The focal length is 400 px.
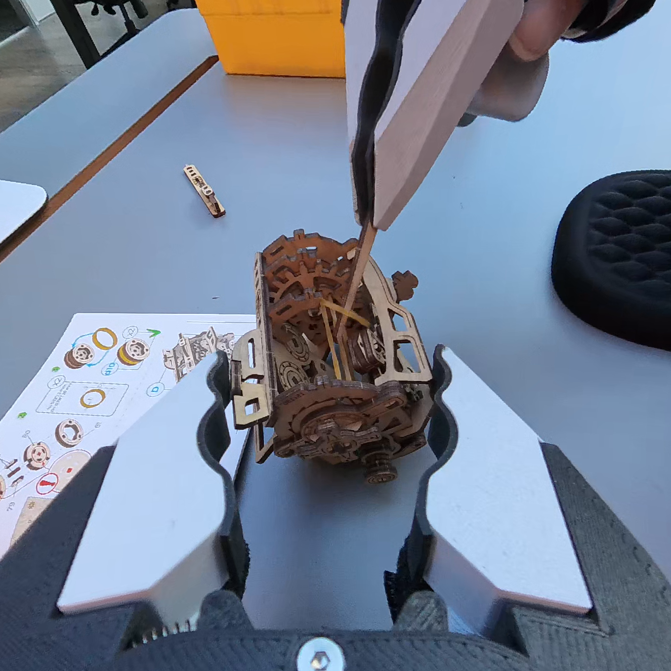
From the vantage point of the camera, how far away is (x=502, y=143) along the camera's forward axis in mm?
327

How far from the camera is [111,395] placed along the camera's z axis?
218 millimetres

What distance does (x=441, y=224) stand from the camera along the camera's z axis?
0.910 feet

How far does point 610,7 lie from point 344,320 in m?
0.115

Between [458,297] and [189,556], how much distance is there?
0.206 meters

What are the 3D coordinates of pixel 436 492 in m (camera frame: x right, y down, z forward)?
(0.020, 0.031, 0.075)

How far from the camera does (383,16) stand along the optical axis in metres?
0.132

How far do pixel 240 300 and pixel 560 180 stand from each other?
0.232m

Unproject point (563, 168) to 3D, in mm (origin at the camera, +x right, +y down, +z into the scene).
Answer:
(160, -114, 298)

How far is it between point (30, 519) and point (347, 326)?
0.172m

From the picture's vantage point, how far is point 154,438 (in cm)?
8.9

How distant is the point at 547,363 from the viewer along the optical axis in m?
0.200

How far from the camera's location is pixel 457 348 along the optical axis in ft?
0.699

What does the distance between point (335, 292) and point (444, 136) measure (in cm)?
6.2

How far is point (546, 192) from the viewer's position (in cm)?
28.3

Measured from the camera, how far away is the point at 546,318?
0.714 ft

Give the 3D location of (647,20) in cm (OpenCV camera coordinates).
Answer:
(29.7, -29.5, 42.3)

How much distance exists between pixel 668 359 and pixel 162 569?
0.764ft
